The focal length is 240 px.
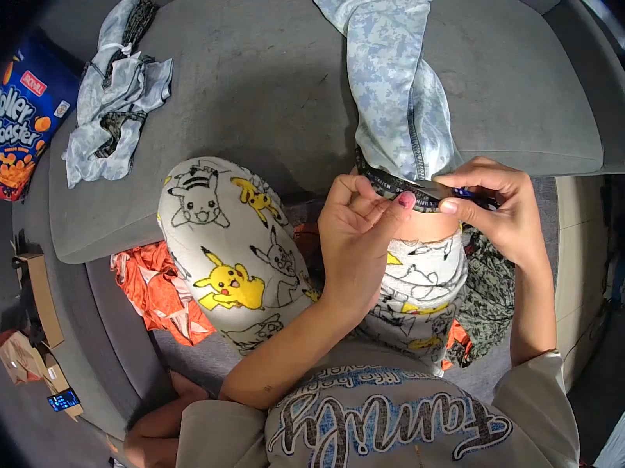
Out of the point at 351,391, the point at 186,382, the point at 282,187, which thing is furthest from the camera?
the point at 186,382

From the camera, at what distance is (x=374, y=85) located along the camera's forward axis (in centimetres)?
22.6

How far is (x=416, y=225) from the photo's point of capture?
0.216 metres

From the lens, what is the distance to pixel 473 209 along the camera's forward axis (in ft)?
0.519

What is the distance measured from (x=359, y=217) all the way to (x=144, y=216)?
0.310 m

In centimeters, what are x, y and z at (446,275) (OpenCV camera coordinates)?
(14.8, 4.4, 23.3)

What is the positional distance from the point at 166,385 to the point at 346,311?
99.8 centimetres

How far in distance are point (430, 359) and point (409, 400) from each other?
0.166 meters

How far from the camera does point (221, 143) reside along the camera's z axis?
0.271m

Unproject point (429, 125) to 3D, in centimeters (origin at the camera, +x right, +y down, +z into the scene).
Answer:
(11.3, -10.9, 19.9)

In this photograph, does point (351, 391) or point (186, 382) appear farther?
point (186, 382)

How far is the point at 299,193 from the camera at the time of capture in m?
0.313

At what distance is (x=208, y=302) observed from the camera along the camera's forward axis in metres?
0.232

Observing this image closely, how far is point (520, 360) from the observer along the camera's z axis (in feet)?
0.640

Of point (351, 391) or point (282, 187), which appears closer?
point (351, 391)

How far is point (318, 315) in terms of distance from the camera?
188mm

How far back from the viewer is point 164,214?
19.6cm

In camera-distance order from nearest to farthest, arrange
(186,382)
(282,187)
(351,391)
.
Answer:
(351,391) → (282,187) → (186,382)

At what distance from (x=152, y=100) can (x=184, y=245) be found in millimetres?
243

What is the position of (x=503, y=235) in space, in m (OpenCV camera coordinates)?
(0.151, -0.001, 0.147)

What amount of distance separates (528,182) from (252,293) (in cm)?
28.1

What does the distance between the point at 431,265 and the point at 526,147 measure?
27.7cm
